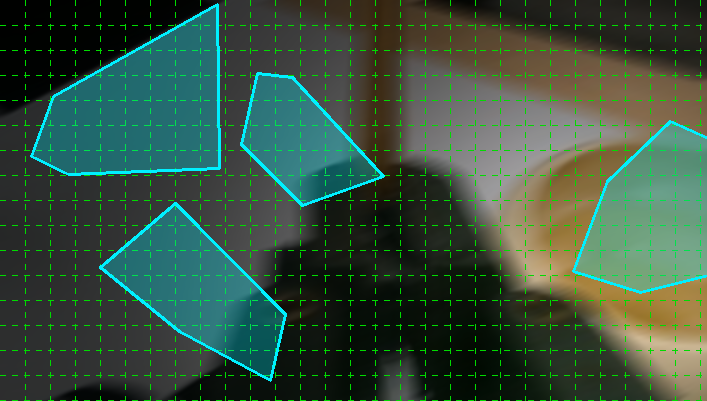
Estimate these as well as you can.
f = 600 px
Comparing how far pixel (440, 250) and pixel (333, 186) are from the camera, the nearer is pixel (440, 250).
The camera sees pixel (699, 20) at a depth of 1.564 m.
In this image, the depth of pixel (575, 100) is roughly 0.422 m.
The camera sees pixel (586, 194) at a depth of 0.220 m.
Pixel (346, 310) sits 0.080 m from the camera.
